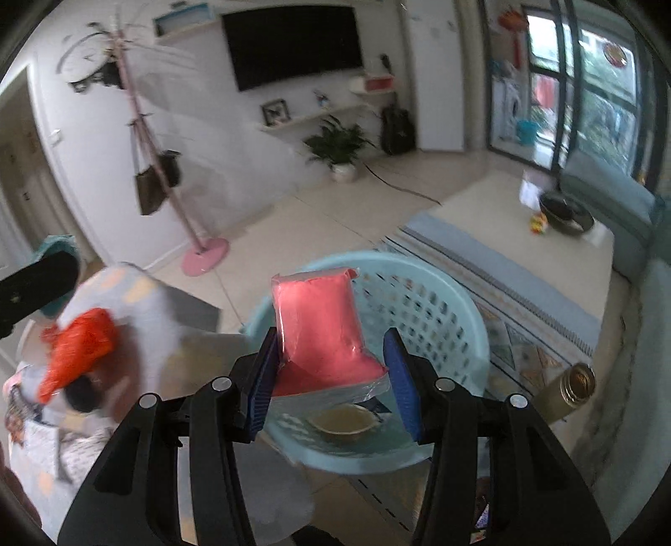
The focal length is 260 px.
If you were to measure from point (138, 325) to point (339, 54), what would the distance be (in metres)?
2.14

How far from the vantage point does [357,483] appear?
34.2 centimetres

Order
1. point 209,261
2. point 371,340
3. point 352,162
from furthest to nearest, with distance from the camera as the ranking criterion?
point 352,162 → point 209,261 → point 371,340

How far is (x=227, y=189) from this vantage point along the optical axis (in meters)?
1.66

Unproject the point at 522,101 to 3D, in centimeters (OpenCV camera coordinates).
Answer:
(270.4, -246.3, 233.6)

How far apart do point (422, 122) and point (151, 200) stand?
2299 millimetres

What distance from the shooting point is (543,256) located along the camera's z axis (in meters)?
0.60

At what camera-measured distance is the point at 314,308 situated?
0.12 m

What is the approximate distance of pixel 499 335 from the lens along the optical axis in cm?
47.7

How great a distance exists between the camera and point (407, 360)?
94 millimetres

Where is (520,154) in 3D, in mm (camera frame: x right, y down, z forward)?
(2088, -1324, 2121)

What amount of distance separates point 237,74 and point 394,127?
1.50m

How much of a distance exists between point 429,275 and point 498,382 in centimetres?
31.9

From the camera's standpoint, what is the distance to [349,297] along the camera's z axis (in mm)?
129

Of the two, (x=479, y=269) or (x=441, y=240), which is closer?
(x=479, y=269)

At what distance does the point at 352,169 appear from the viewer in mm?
1885

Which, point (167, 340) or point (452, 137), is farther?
point (452, 137)
